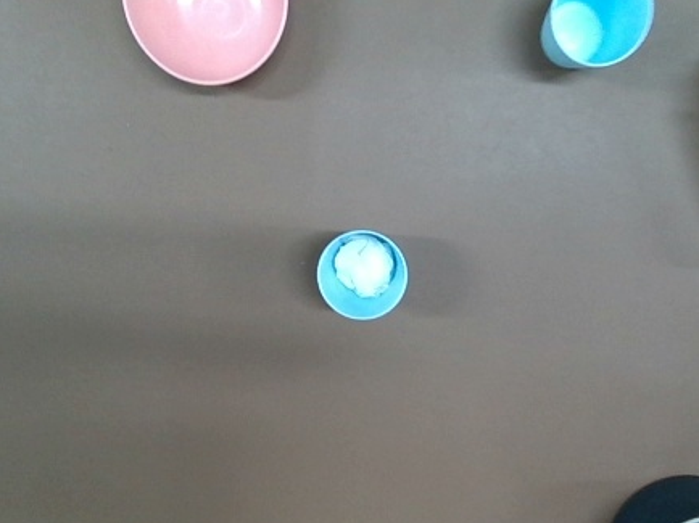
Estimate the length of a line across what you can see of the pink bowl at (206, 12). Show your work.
Physical size ~ 13.2 cm
Edge pixels: (128, 18), (285, 18)
Size in the image = 285 - 128 = 157 px
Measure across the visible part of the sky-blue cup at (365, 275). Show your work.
Physical size ~ 8.6 cm
Edge pixels: (318, 275), (408, 275)
Size in the image = 408 - 318 = 90 px
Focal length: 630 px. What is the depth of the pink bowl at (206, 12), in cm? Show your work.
Depth = focal length * physical size / size in the image = 630 * 13.2 / 157 = 53.0 cm
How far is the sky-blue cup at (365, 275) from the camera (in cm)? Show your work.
Depth = focal length * physical size / size in the image = 630 * 8.6 / 90 = 60.2 cm
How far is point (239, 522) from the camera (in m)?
0.698
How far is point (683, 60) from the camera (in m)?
0.556
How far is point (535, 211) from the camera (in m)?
0.597
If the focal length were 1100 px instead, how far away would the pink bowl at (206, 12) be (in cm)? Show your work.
Depth = focal length * physical size / size in the image = 1100 * 13.2 / 157 = 92.5 cm
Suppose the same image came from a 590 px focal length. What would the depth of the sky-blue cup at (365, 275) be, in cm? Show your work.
Depth = focal length * physical size / size in the image = 590 * 8.6 / 90 = 56.4 cm
